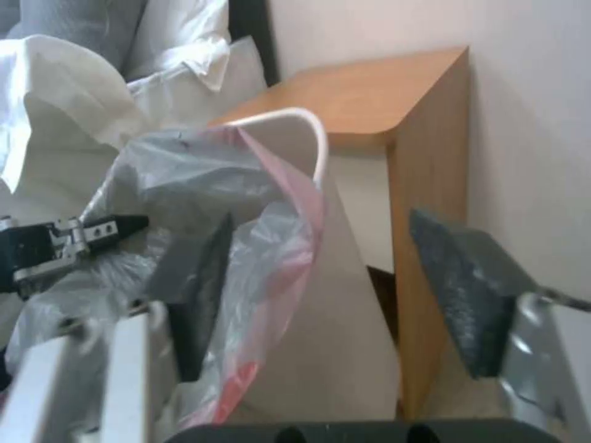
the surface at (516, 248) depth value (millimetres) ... 621
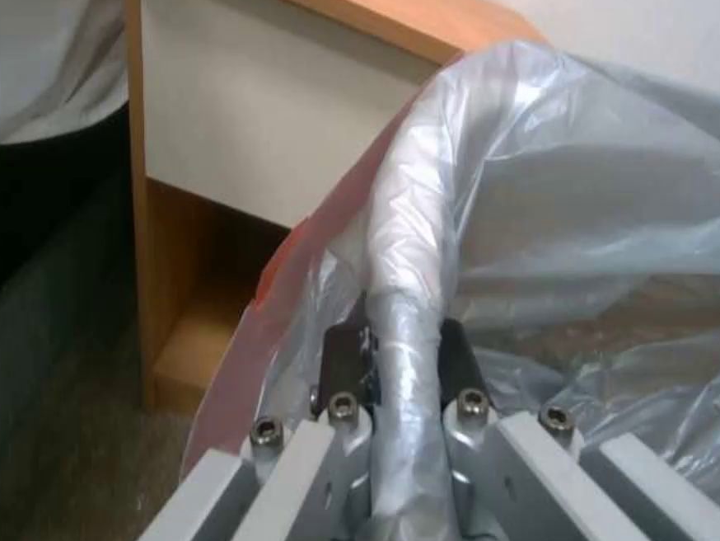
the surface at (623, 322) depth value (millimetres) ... 185
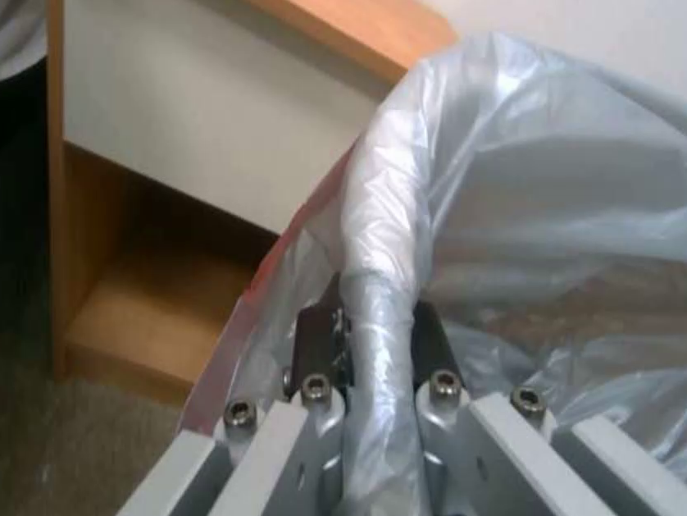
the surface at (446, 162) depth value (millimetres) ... 153
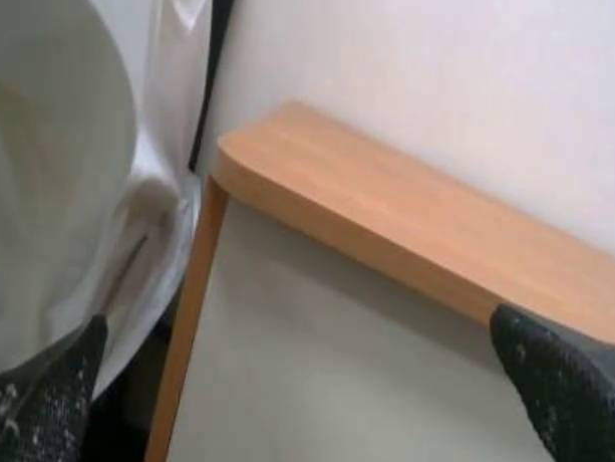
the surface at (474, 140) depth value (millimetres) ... 554
